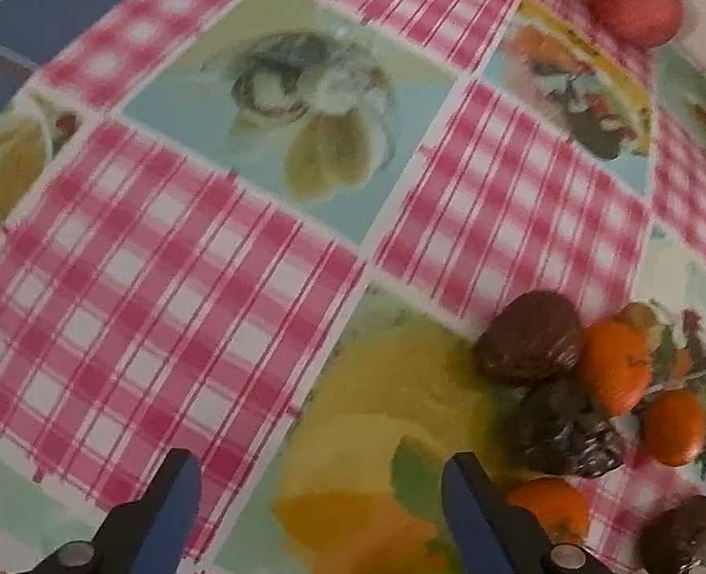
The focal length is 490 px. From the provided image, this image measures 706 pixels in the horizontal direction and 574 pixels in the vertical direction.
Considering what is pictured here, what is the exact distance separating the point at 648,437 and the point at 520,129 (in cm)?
16.1

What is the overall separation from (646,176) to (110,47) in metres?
0.295

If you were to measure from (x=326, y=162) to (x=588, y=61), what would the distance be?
0.690ft

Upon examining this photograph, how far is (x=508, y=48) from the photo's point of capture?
251mm

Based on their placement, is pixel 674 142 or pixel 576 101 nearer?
pixel 576 101

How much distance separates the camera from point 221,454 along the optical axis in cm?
15.0

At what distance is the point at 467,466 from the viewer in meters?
0.098

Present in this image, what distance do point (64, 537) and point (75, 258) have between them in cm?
9.8

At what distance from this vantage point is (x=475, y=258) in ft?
0.660

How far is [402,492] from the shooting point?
162mm

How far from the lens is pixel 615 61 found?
11.53 inches

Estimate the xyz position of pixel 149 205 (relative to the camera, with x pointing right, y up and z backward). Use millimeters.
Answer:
(-75, 31, -170)

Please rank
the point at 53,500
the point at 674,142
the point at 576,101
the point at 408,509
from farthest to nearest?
the point at 674,142 > the point at 576,101 > the point at 408,509 > the point at 53,500

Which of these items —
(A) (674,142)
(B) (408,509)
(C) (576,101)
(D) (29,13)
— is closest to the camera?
(B) (408,509)

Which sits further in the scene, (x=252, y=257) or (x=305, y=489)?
(x=252, y=257)

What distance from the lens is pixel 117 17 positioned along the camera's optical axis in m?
0.195

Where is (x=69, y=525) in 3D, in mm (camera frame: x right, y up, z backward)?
(-92, -77, -127)

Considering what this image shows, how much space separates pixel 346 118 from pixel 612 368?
0.151 meters

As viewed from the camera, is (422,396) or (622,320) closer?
(422,396)

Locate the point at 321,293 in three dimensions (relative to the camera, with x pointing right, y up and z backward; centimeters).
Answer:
(-1.1, -0.2, -17.7)

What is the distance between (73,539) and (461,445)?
14.2 centimetres

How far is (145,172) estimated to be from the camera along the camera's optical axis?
174 millimetres

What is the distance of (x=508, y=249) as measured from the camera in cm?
20.8
